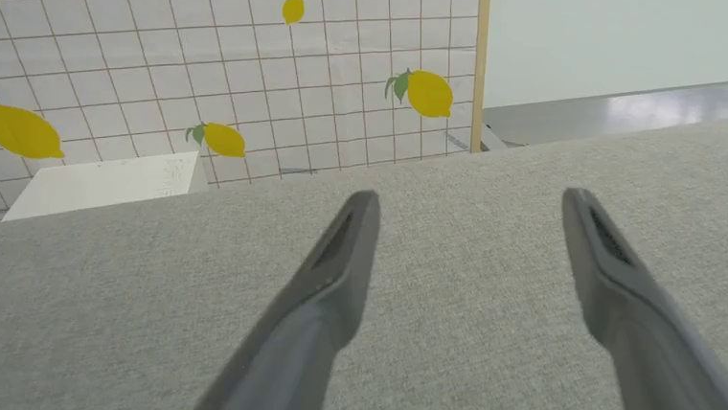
Q: Give the depth of the white box at column 101, row 184 relative to the camera.
A: It's 73.7 cm away.
Q: What is the distance between the camera and the lemon-print screen at column 157, row 7?
A: 67.0 cm.
Q: Check if pixel column 450, row 128 is closer to camera than pixel column 648, row 103. Return a boolean.
A: True
